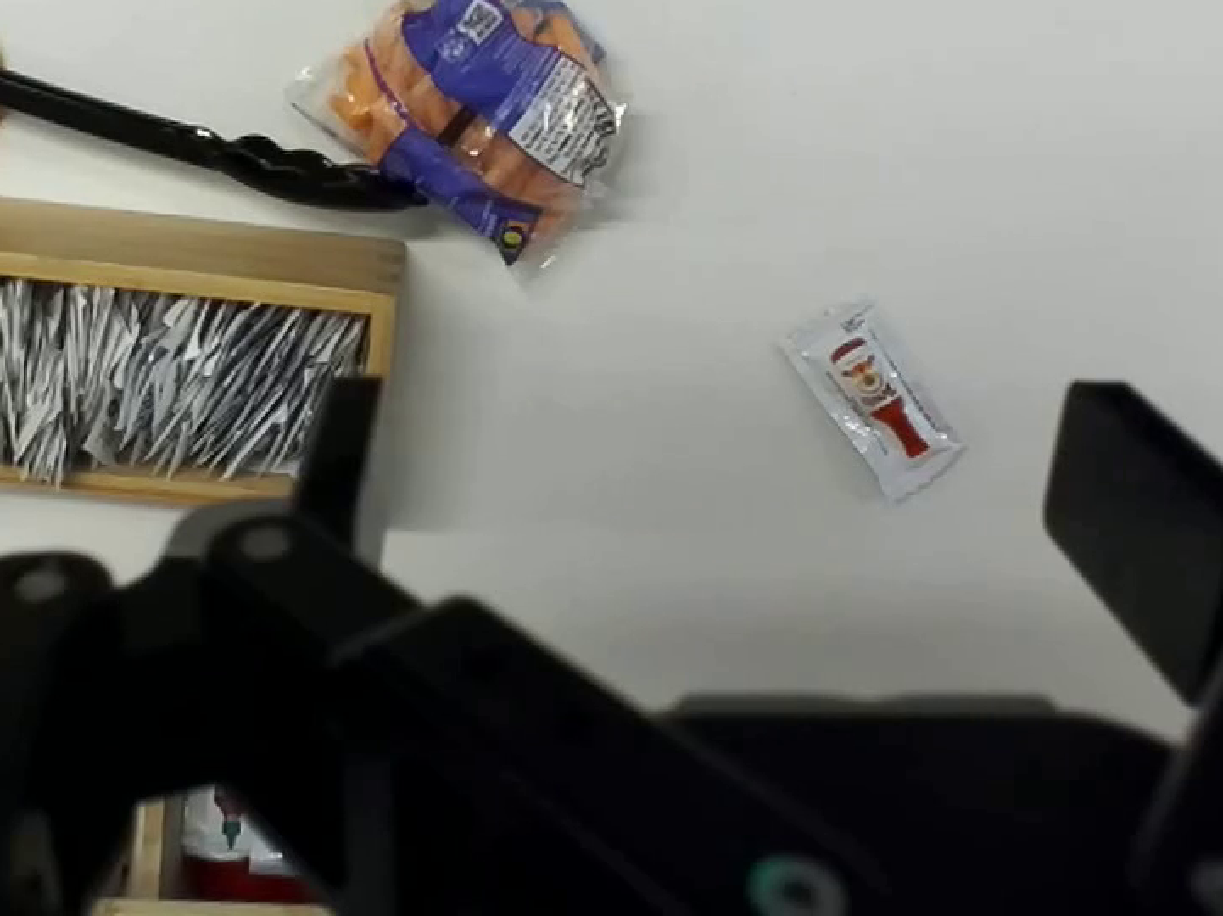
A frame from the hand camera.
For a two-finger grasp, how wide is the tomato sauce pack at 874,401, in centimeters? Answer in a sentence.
Edge to edge, the tomato sauce pack at 874,401 spans 3.5 centimeters.
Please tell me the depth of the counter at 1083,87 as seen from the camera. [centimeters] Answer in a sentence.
The counter at 1083,87 sits 46.2 centimeters from the camera.
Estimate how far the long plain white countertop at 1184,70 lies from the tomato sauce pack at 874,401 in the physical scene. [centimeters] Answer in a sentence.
A straight line from the tomato sauce pack at 874,401 to the long plain white countertop at 1184,70 would be 16.7 centimeters long.
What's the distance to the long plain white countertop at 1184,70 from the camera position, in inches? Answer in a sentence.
Looking through the camera, the long plain white countertop at 1184,70 is about 18.1 inches away.
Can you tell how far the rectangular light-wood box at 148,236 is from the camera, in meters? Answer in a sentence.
The distance between the lens and the rectangular light-wood box at 148,236 is 0.452 meters.
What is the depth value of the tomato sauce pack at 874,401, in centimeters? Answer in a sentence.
Measured from the camera, the tomato sauce pack at 874,401 is 50.7 centimeters away.
